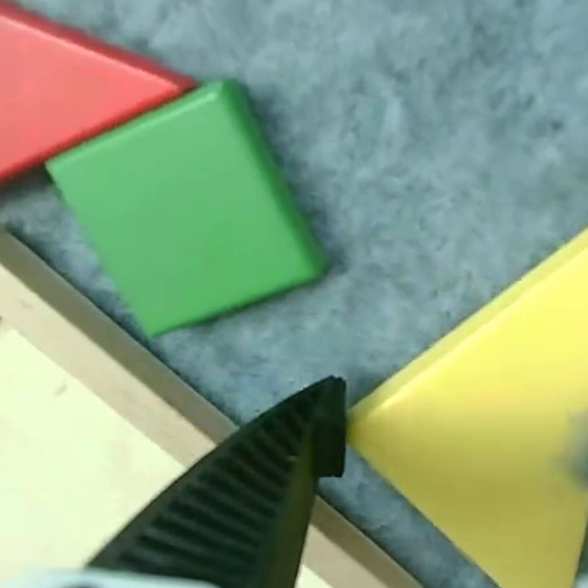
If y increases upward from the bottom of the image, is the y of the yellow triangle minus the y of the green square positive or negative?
Negative

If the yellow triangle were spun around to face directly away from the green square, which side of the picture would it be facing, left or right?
Right

